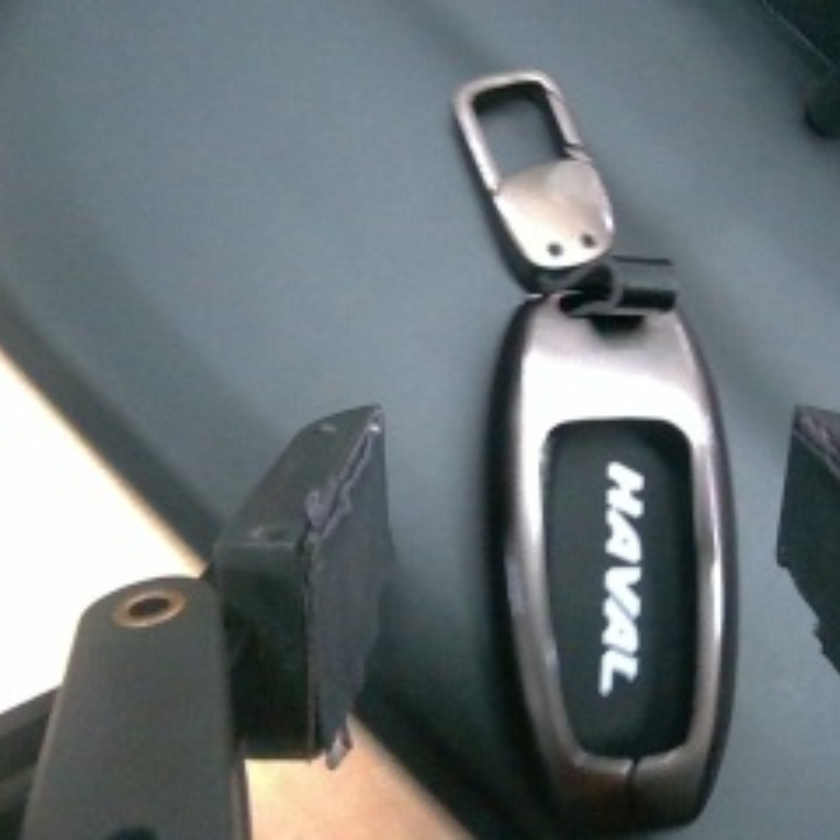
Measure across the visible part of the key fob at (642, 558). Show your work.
Actual size ≈ 3.3 cm
Opposite edges: (505, 569), (732, 552)
Size in pixels = √((732 - 505)² + (569 - 552)²) = 228 px
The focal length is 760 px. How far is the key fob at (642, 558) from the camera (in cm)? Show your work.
Distance = focal length · actual size / size in pixels = 760 · 3.3 / 228 = 11.0 cm
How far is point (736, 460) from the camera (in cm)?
14.4
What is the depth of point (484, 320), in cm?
14.4
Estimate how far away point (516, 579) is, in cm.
11.0
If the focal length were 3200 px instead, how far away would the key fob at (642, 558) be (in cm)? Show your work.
Distance = focal length · actual size / size in pixels = 3200 · 3.3 / 228 = 46.3 cm
